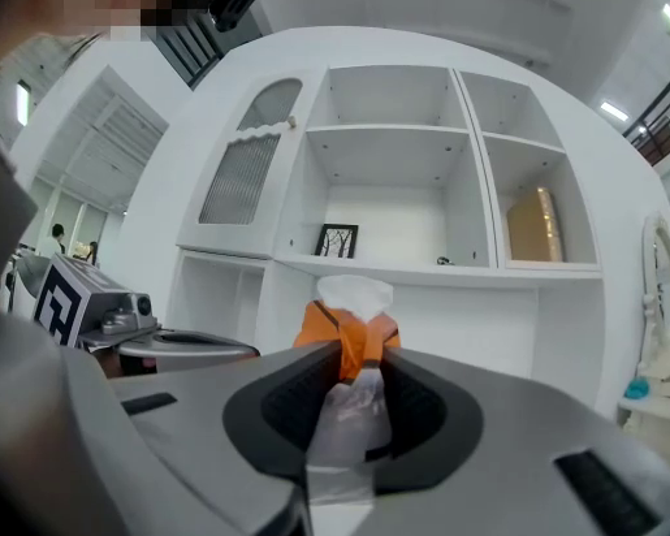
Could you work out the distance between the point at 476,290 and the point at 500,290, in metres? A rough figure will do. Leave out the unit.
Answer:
0.07
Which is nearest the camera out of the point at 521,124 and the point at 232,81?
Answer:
point at 521,124
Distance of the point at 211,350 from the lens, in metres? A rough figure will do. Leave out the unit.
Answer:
0.14
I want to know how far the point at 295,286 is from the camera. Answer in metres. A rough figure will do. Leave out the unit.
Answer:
0.46
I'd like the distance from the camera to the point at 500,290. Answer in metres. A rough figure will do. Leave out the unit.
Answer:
0.44
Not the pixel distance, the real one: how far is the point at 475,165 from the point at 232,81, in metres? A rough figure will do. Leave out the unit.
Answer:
1.81
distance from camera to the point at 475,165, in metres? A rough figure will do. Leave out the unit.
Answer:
0.29
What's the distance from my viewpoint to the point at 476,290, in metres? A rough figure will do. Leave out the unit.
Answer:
0.46
